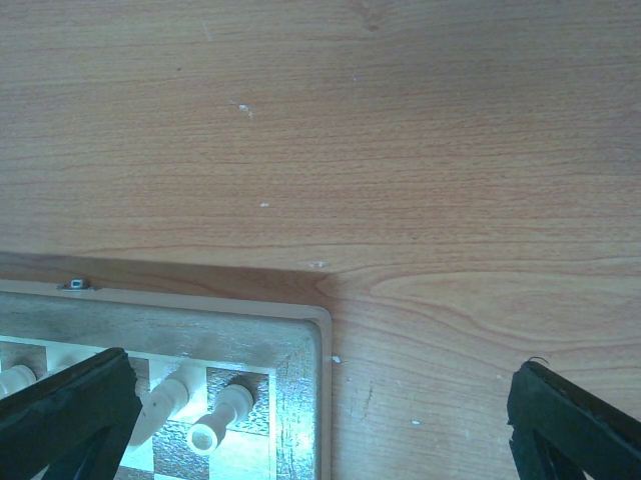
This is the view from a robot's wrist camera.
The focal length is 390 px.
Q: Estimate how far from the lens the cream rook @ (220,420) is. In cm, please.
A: 15.6
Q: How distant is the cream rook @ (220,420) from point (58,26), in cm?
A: 21.5
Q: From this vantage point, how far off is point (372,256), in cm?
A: 18.2
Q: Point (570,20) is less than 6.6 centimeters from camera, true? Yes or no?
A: No
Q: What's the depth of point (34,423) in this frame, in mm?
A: 65
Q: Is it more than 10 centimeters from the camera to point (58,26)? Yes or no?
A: Yes
